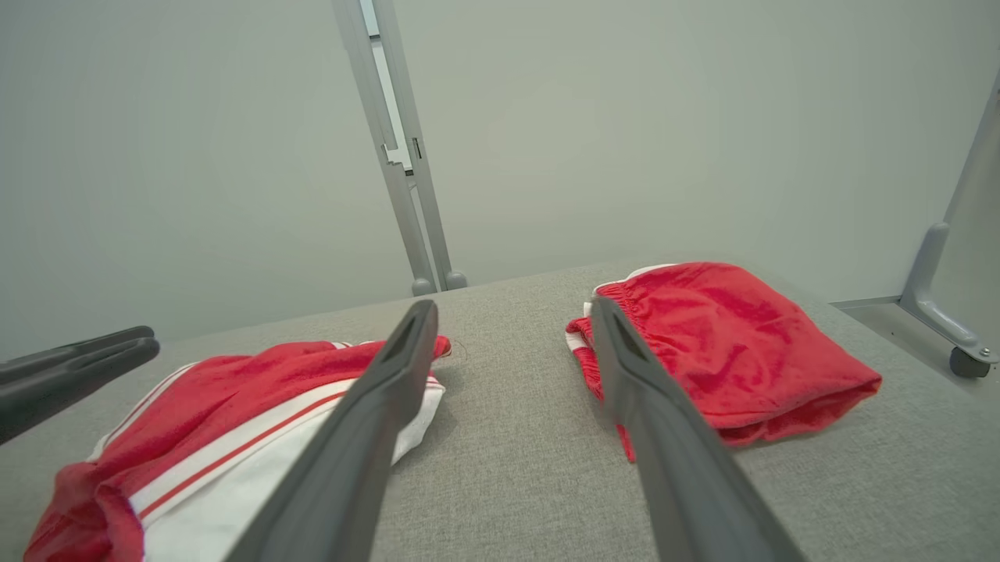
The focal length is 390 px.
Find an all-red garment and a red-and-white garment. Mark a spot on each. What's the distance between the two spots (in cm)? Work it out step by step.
All-red garment: pixel (702, 351), depth ≈ 24.2 cm
Red-and-white garment: pixel (234, 421), depth ≈ 20.4 cm
Difference in the image plane ≈ 27.2 cm
Depth difference = 24.2 − 20.4 = 3.8 cm
Distance = √(difference in the image plane² + depth difference²) = √(27.2² + 3.8²) = 27.5 cm
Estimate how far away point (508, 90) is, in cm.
63.8
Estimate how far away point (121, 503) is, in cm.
17.1
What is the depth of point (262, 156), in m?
0.641
